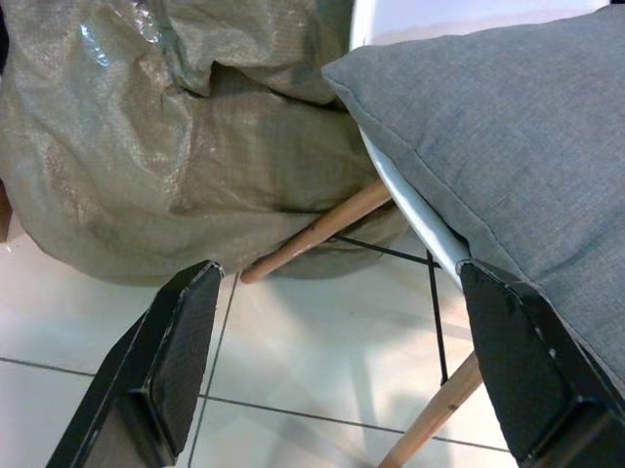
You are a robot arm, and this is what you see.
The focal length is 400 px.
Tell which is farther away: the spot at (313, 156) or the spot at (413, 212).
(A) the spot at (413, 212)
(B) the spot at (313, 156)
B
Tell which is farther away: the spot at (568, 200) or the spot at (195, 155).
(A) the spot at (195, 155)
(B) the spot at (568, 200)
A
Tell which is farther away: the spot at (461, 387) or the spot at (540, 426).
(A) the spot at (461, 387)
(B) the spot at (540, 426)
A
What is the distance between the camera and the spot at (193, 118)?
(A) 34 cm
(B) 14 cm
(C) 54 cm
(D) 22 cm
A
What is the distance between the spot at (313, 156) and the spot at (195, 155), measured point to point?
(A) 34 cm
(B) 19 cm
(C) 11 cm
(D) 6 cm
C
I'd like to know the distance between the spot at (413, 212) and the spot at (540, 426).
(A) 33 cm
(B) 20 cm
B
